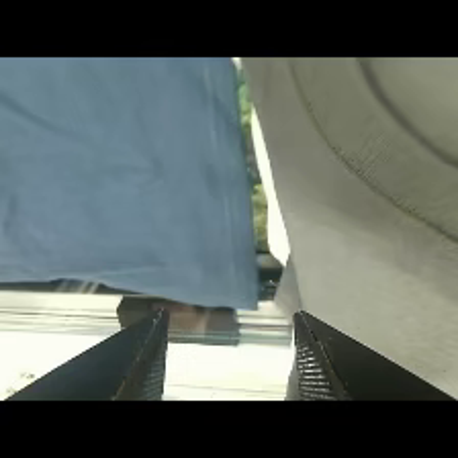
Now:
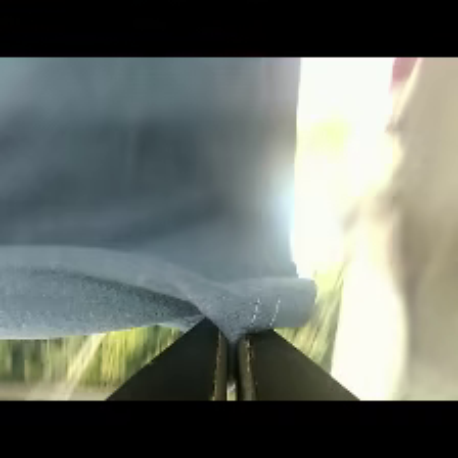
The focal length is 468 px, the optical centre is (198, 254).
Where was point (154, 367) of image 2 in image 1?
on the gripper
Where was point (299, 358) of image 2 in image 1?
on the gripper
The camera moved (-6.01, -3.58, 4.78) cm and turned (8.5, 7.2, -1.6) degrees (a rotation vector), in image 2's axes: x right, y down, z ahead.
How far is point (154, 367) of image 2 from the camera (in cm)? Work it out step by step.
In image 1: it moves with the camera, so can't triangulate
Estimated depth: about 11.8 cm
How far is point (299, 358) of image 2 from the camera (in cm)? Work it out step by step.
In image 1: it moves with the camera, so can't triangulate
Estimated depth: about 12.5 cm
